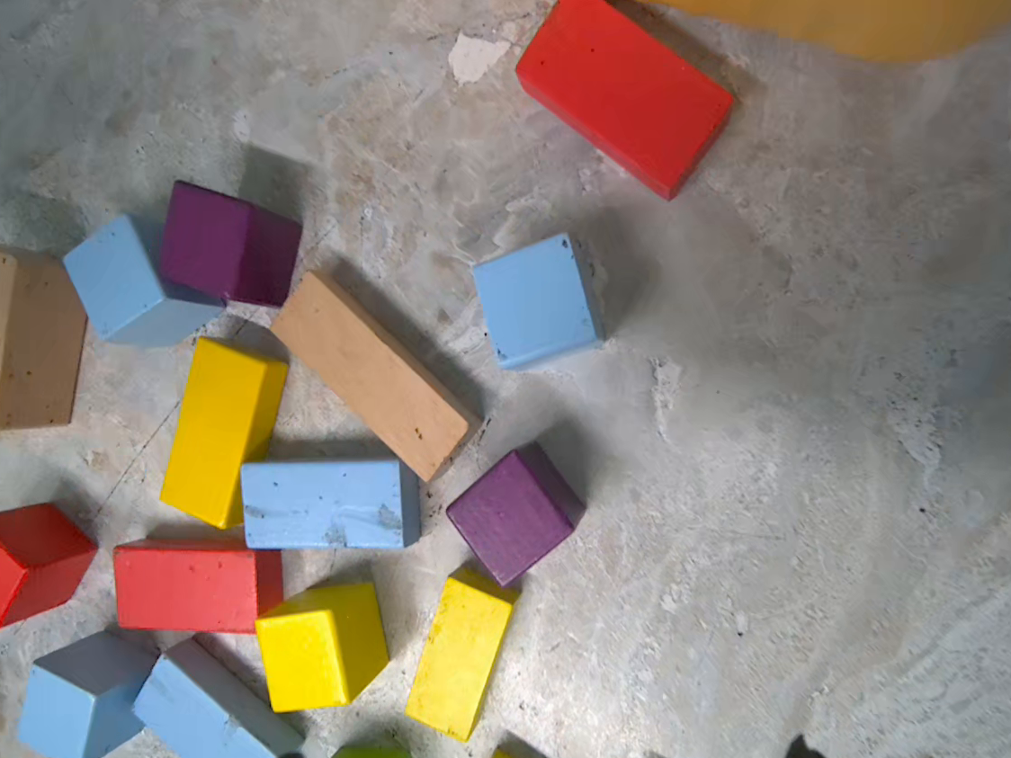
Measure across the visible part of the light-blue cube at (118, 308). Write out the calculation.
Physical span ≈ 3.0 cm
Edge pixels: (96, 332), (156, 269)
Span in pixels = √((156 − 96)² + (332 − 269)²) = 87 px
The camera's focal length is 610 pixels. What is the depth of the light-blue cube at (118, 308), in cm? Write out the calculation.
Depth = focal length × physical span / span in pixels = 610 × 3.0 / 87 = 21.0 cm
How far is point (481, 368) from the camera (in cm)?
21.2
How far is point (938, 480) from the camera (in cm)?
18.8
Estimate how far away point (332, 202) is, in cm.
21.8
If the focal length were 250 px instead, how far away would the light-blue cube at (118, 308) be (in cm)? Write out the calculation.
Depth = focal length × physical span / span in pixels = 250 × 3.0 / 87 = 8.6 cm
